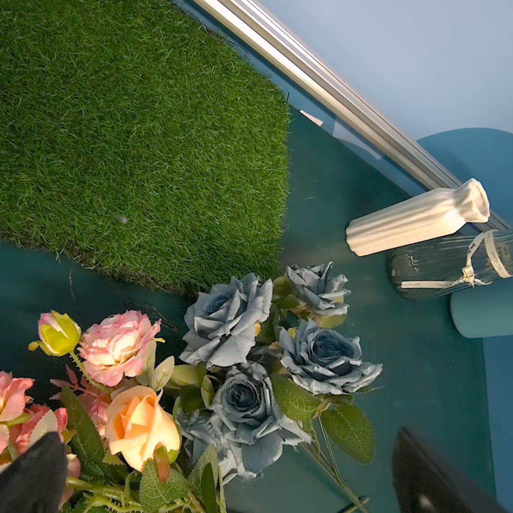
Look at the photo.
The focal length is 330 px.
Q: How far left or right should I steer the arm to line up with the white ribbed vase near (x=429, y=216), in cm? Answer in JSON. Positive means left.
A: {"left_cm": -25.8}
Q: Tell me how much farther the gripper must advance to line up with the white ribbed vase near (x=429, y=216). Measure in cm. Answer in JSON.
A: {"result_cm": 33.1}
